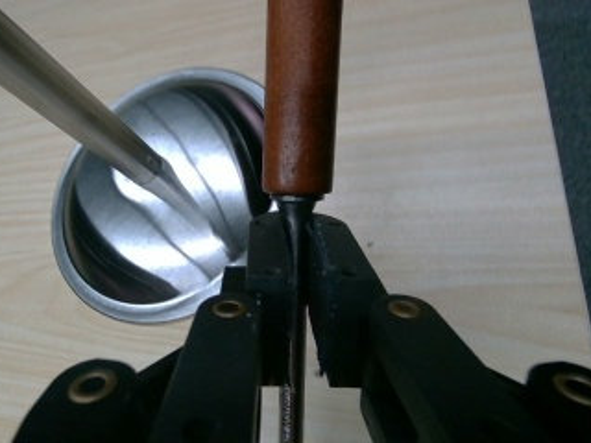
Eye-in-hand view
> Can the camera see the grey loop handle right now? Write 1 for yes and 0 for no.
0
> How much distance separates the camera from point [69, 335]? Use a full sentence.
From where the picture was taken, point [69, 335] is about 19.7 centimetres away.
